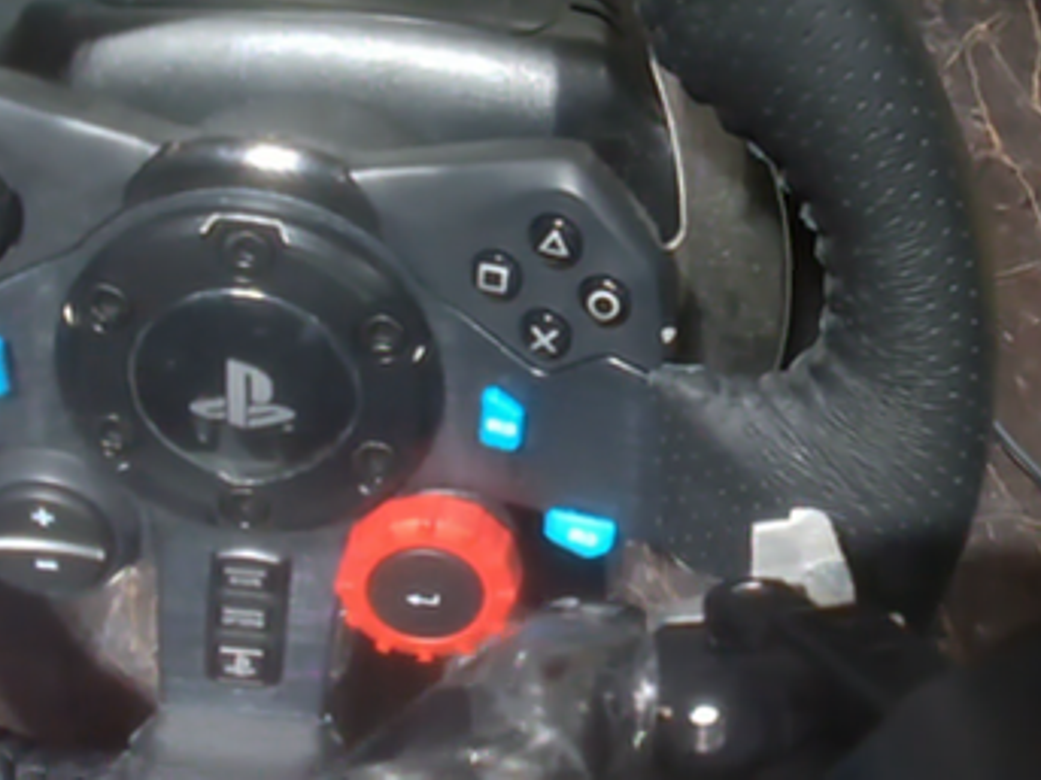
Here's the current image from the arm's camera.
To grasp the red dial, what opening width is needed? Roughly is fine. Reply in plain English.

About 3 cm.

